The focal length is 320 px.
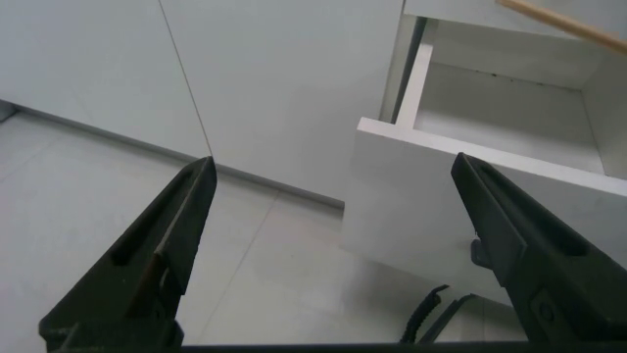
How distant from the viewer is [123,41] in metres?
0.63

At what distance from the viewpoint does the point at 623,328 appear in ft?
0.21

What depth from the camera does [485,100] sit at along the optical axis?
1.882ft

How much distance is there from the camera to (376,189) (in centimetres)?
32.1

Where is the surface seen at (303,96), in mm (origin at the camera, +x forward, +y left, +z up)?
(570, 8, 141)

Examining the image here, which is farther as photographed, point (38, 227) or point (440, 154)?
point (38, 227)

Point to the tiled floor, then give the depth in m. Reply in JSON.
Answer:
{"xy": [98, 176], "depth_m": 0.923}

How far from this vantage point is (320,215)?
2.752 feet

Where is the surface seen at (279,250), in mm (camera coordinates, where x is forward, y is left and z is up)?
(781, 68, -174)

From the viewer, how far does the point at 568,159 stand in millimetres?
485

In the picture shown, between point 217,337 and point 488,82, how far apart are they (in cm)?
72.7

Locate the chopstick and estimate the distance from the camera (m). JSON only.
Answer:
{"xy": [563, 25], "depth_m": 0.362}

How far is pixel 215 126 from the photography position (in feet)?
2.33

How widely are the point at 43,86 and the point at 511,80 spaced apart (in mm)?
1097

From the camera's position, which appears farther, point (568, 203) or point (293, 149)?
point (293, 149)

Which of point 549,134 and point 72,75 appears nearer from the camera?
point 549,134

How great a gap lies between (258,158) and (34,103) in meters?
0.70

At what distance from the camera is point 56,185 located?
0.91 meters

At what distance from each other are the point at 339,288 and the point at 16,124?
44.80 inches
